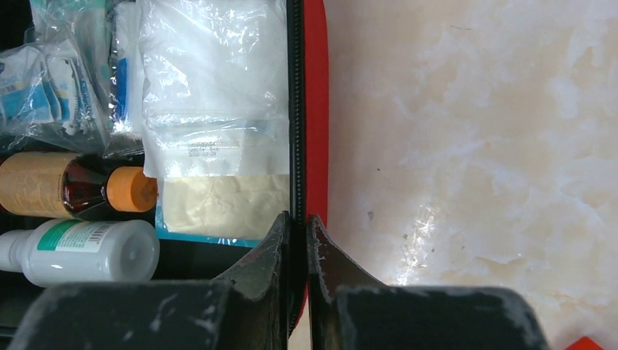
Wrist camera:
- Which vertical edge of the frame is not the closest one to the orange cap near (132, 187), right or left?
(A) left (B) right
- B
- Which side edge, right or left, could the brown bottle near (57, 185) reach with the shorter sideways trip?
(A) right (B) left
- B
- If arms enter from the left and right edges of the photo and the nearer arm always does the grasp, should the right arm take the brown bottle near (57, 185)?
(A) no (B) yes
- A
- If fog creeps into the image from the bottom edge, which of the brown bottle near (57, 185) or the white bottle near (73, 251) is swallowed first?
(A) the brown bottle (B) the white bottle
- B
